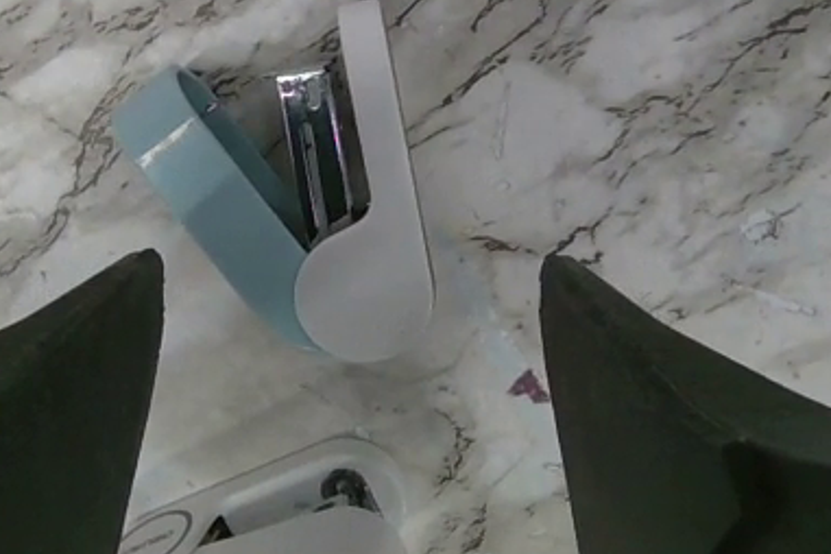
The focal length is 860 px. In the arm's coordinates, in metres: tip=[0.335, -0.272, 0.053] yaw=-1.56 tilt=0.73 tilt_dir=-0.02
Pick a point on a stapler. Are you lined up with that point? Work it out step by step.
Stapler: at (326, 251)
Where the gripper would land if it went straight down: (350, 260)
Offset right in the image ≈ -0.005 m
Offset up in the image ≈ 0.001 m
Image right, in the arm's axes = (cos(yaw), sin(yaw)) = (cos(-1.56), sin(-1.56)) = (0.011, -1.000)
Image up, in the arm's axes = (-sin(yaw), cos(yaw)) = (1.000, 0.011)
Move = offset right × image right + offset up × image up = -0.005 × (0.011, -1.000) + 0.001 × (1.000, 0.011) = (0.001, 0.005) m
Target = tip + move = (0.335, -0.272) + (0.001, 0.005) = (0.336, -0.267) m
Length of the move = √(0.001² + 0.005²) = 0.005 m
Lined up (within 0.02 m)? 0.005 < 0.02, so yes
